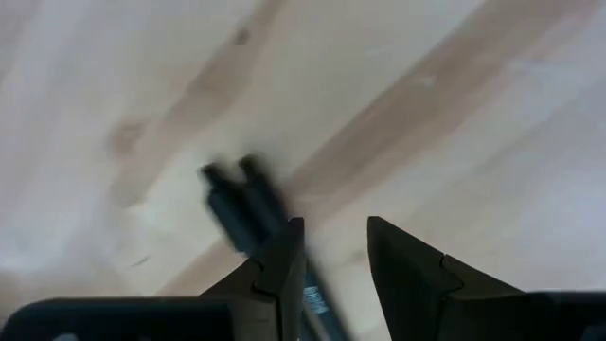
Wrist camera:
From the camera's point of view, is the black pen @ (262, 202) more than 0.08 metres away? Yes
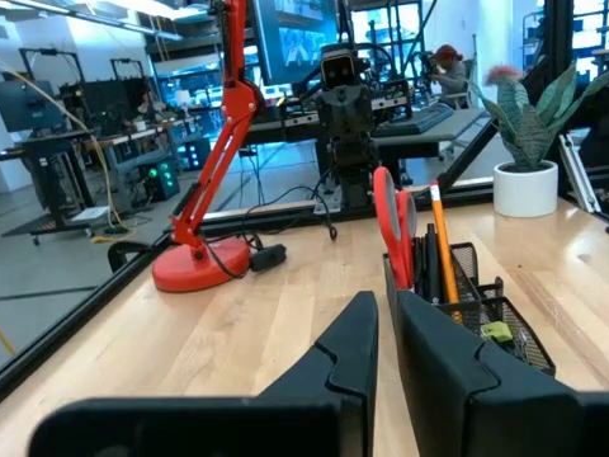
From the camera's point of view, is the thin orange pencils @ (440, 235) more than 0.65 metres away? No
